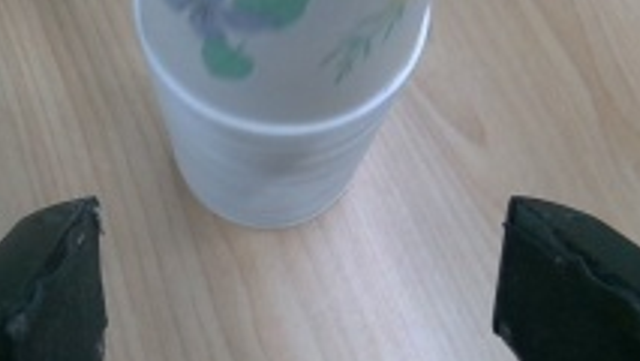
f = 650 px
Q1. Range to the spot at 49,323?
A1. ~73 mm

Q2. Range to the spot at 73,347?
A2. ~82 mm

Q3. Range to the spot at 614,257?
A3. ~82 mm

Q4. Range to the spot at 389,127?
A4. ~269 mm

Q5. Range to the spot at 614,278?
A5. ~78 mm

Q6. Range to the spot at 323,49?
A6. ~130 mm

